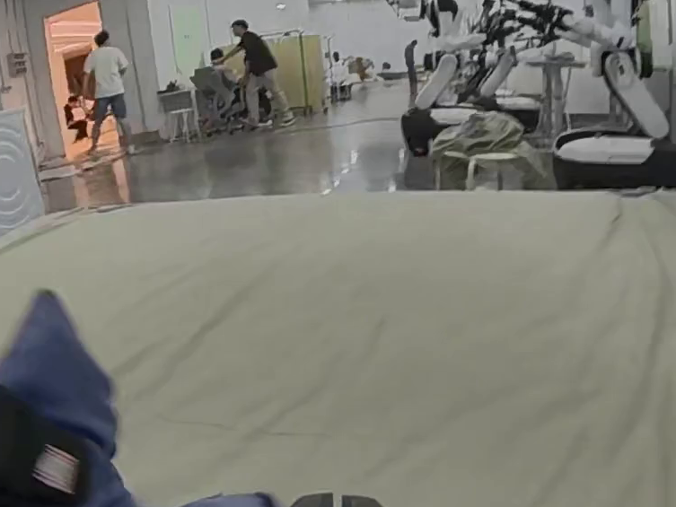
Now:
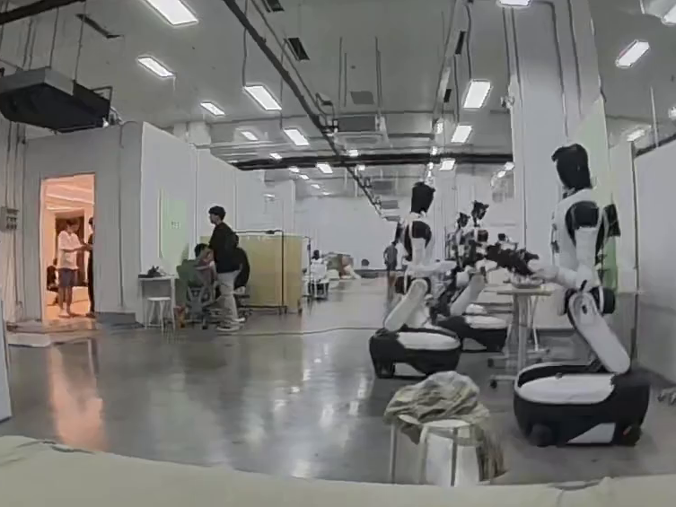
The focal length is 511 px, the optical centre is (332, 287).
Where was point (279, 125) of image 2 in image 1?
out of view
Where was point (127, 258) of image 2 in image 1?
[143, 78]
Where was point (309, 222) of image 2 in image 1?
[325, 26]
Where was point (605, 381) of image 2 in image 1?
[644, 144]
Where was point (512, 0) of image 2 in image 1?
out of view
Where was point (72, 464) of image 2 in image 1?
[117, 216]
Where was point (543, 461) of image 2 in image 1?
hidden
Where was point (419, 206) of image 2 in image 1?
out of view
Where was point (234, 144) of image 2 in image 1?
out of view
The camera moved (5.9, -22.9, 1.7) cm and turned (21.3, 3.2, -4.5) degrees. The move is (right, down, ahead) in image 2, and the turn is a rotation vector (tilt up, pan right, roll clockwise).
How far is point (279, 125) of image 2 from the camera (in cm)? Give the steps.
Match in image 1: out of view, so can't triangulate
Depth by eye ≈ 866.3 cm
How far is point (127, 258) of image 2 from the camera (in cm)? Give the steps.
Match in image 1: (143, 78)
Lens distortion: too large to triangulate
Depth by eye ≈ 750.6 cm
